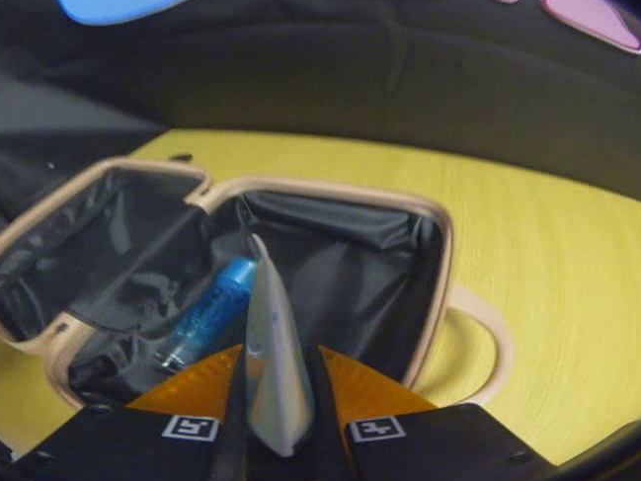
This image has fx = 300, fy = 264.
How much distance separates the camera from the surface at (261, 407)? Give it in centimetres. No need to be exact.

9

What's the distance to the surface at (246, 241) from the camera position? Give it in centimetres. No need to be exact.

29

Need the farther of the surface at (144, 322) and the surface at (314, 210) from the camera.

surface at (314, 210)

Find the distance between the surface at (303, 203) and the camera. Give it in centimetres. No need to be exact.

28

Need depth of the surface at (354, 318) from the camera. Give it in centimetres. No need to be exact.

23

